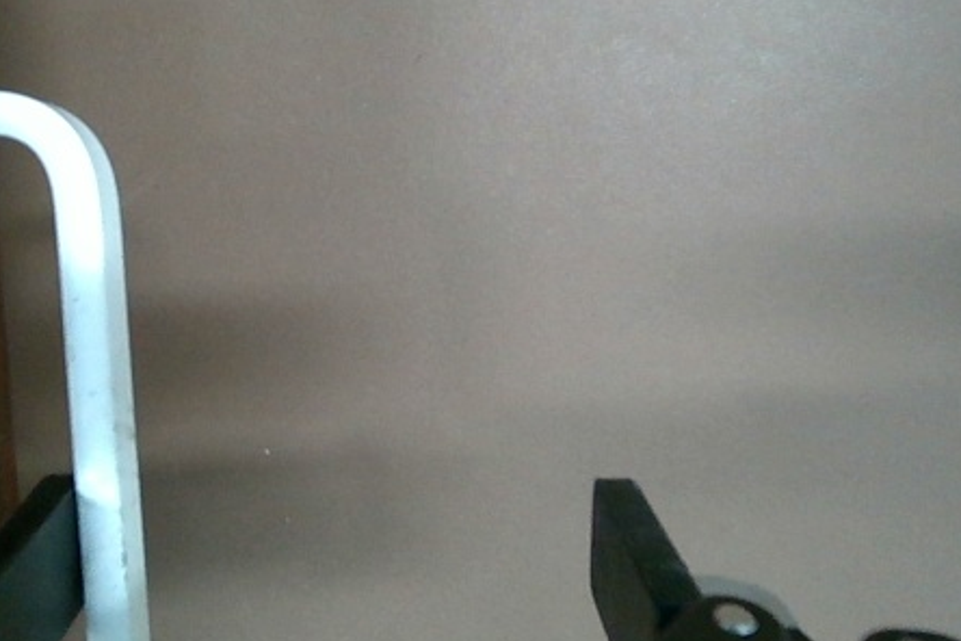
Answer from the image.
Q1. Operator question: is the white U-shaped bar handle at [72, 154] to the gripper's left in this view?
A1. yes

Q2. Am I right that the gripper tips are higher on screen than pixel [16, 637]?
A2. yes

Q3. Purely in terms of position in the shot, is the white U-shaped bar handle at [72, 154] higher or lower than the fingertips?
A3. higher

